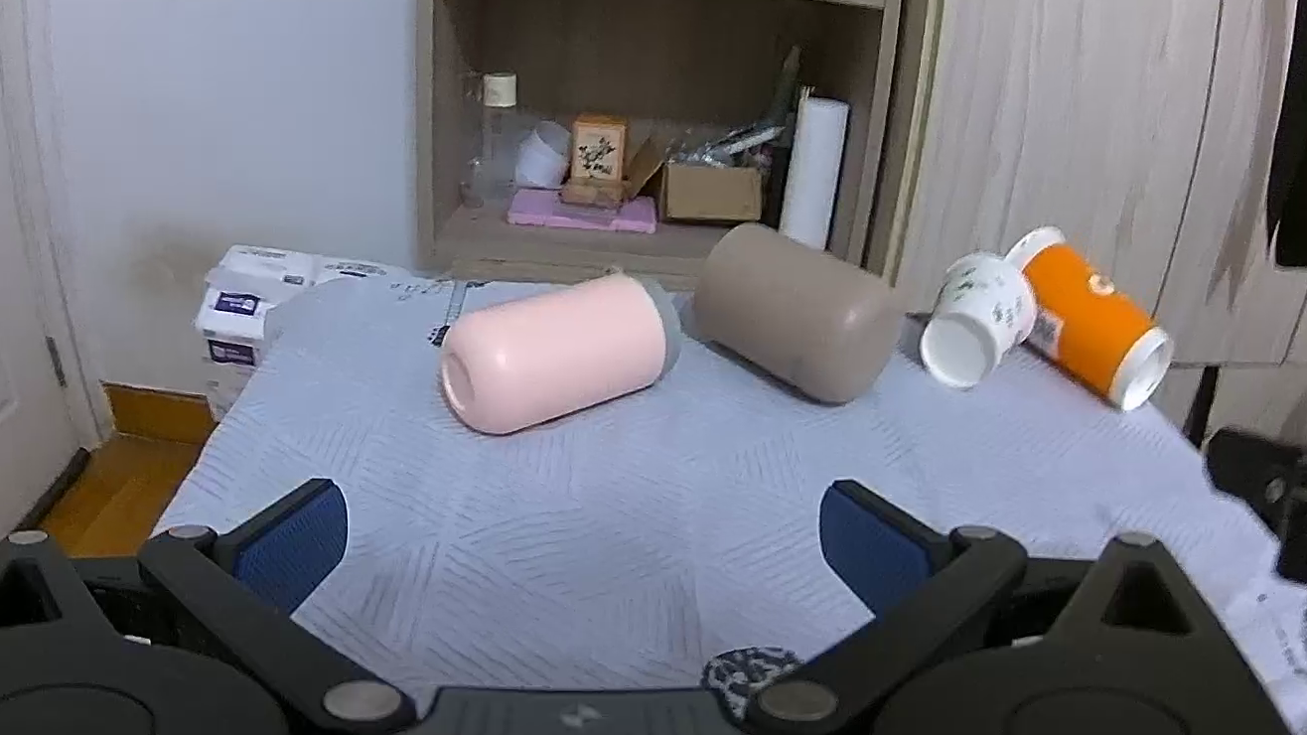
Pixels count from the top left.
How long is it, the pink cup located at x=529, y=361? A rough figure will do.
Roughly 0.12 m.
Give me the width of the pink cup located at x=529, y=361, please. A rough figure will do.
0.06 m, roughly.
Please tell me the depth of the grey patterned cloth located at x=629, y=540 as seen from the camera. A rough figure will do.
That's 0.30 m.
